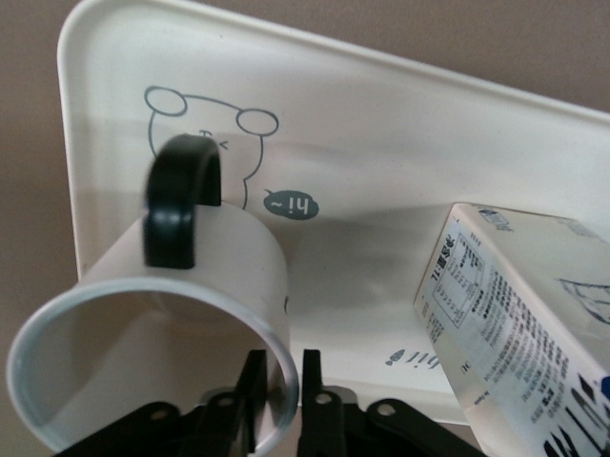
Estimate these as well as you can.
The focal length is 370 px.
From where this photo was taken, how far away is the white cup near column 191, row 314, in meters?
It's about 0.212 m away.
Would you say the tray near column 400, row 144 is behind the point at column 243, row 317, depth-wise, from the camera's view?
yes
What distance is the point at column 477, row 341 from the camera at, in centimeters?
About 16.3 cm from the camera.
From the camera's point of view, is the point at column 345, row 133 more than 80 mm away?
yes
